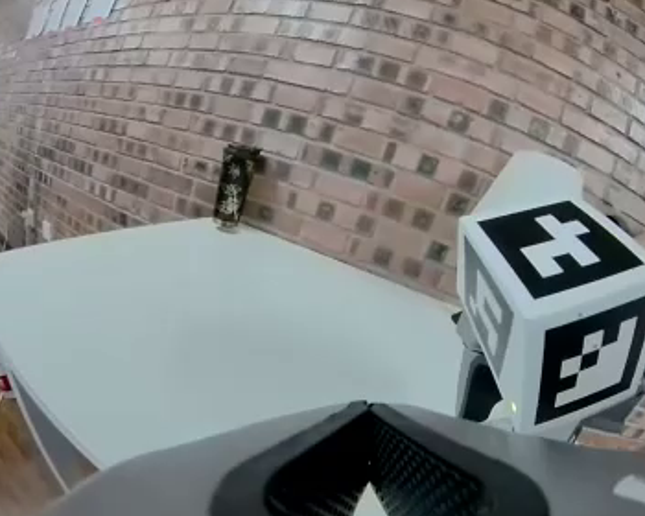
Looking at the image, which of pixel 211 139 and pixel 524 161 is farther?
pixel 211 139

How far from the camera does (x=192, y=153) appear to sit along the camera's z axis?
787 millimetres

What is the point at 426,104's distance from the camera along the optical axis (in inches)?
22.60

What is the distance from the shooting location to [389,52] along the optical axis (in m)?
0.575

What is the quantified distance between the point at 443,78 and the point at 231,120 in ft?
1.834

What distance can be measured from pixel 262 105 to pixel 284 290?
0.520 metres

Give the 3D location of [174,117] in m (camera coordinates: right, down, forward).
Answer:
(-0.467, -0.434, 0.787)

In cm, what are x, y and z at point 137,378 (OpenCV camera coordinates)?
(-16.3, 10.1, 21.3)

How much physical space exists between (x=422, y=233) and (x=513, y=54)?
19.67 inches

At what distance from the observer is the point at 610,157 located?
0.446m

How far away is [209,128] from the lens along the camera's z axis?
2.480 feet

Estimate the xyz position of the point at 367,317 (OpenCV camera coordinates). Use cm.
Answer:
(7.5, 10.2, 45.8)

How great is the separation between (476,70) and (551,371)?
28.22 inches

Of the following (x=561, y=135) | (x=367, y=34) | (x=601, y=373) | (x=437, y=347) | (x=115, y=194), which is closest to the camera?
(x=601, y=373)

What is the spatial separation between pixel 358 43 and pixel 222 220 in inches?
21.75

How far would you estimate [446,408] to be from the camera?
28.0 centimetres

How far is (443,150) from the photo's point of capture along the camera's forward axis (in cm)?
58.3

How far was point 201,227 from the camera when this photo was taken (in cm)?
63.5

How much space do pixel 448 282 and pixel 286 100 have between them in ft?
2.037

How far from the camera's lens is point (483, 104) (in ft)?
1.746

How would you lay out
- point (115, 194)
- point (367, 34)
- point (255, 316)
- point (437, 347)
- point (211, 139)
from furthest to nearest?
1. point (115, 194)
2. point (211, 139)
3. point (367, 34)
4. point (437, 347)
5. point (255, 316)

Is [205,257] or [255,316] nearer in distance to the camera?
[255,316]

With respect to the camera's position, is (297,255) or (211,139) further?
(211,139)
